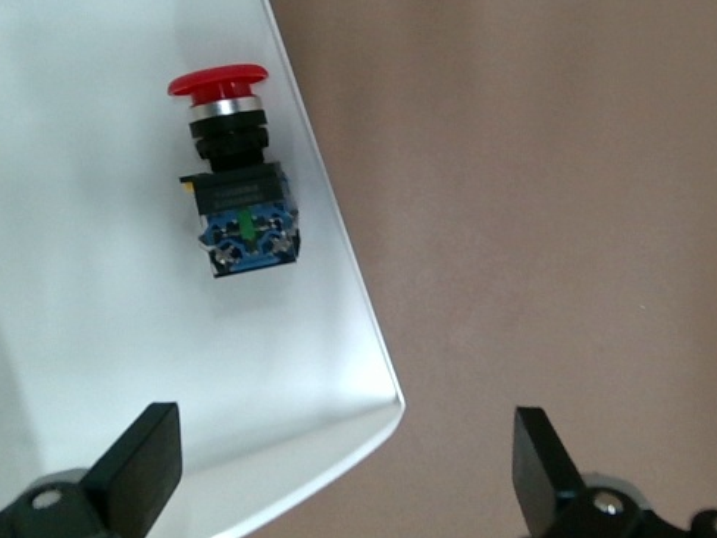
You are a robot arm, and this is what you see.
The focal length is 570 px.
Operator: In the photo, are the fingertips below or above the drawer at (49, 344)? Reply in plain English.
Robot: The fingertips appear below the drawer at (49, 344) in the photo.
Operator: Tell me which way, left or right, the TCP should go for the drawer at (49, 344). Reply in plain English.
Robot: Measured against the claw, the drawer at (49, 344) lies left.
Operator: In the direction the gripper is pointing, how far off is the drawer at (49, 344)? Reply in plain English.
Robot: Depth-wise, along the approach, the drawer at (49, 344) lies in front of the fingers by 8.1 cm.
